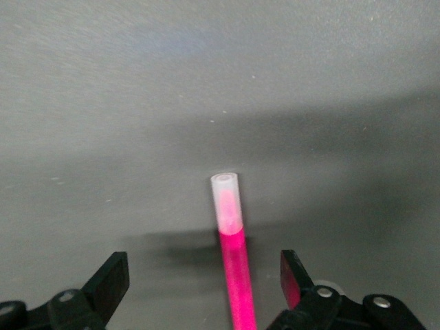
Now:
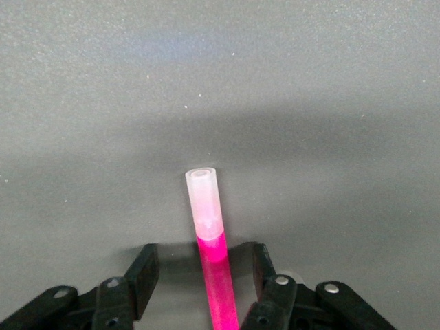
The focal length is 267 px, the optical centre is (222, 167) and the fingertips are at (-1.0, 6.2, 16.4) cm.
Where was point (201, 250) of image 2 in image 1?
[222, 243]
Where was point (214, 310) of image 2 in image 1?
[233, 296]
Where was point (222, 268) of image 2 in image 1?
[241, 258]
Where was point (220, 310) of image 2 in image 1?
[238, 294]
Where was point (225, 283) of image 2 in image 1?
[243, 271]
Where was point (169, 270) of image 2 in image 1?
[193, 255]
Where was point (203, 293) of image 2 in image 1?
[224, 279]
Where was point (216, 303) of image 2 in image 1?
[235, 289]
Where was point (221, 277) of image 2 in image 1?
[240, 267]
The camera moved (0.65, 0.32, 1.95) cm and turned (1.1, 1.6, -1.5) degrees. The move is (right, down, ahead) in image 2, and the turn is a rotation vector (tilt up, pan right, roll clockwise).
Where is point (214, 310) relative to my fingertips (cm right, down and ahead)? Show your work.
In image 1: (233, 296)
Lens distortion: small
Corrected for the turn = (233, 296) rotated by (-1.1, -1.6, 1.5) degrees = (222, 302)
Disparity in x = 222 - 214 = 8 px, too small to triangulate
Estimated depth ≈ 15.7 cm
Right of the camera = (x - centre x) * depth / focal length = (214 - 222) * 15.7 / 267 = -0.5 cm
Down from the camera = (y - centre y) * depth / focal length = (310 - 167) * 15.7 / 267 = 8.4 cm
Offset = (right, down, depth) - fingertips = (-0.5, 8.4, 15.7) - (-1.0, 6.2, 16.4) = (0.5, 2.2, -0.7) cm
Between the fingers? no
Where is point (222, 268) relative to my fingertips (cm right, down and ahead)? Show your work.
In image 1: (241, 258)
Lens distortion: small
Corrected for the turn = (241, 258) rotated by (-1.1, -1.6, 1.5) degrees = (231, 264)
Disparity in x = 231 - 222 = 9 px, too small to triangulate
Estimated depth ≈ 14.7 cm
Right of the camera = (x - centre x) * depth / focal length = (222 - 222) * 14.7 / 267 = 0.0 cm
Down from the camera = (y - centre y) * depth / focal length = (268 - 167) * 14.7 / 267 = 5.6 cm
Offset = (right, down, depth) - fingertips = (0.0, 5.6, 14.7) - (-1.0, 6.2, 16.4) = (1.0, -0.6, -1.7) cm
Between the fingers? yes
